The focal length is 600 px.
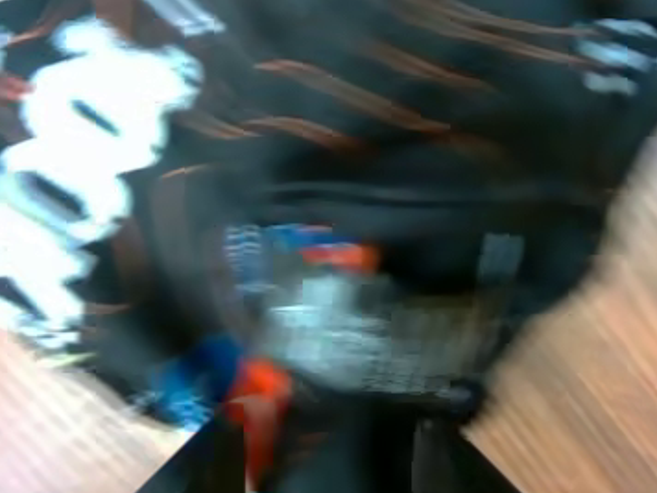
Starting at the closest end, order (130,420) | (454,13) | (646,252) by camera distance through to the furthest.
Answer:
1. (454,13)
2. (646,252)
3. (130,420)

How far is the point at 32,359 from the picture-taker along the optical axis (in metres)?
0.21

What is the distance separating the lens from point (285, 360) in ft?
0.51

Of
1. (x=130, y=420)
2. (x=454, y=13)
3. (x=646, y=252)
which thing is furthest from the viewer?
(x=130, y=420)

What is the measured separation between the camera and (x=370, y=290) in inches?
5.67

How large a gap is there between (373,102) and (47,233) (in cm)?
9.3

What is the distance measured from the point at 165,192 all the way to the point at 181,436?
91 millimetres

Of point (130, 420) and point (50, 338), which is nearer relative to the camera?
point (50, 338)

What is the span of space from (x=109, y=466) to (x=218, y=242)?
0.351ft

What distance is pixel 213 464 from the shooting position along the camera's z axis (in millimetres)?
76

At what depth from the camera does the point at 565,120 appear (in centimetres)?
13.2

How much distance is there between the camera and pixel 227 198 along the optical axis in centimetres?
14.9

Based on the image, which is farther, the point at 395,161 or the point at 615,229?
the point at 615,229

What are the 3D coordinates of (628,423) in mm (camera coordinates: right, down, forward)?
(86, 51, 172)

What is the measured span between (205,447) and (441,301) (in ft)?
0.26

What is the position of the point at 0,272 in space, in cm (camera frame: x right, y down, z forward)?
(-8.9, 0.7, 16.2)

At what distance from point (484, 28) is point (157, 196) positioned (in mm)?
90

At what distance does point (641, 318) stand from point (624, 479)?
4.9 cm

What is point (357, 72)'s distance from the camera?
134mm

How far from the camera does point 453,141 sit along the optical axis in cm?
13.3

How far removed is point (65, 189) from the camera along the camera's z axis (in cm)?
15.6

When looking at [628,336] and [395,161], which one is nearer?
[395,161]

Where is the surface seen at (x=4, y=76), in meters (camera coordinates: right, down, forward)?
(-0.082, -0.043, 0.150)
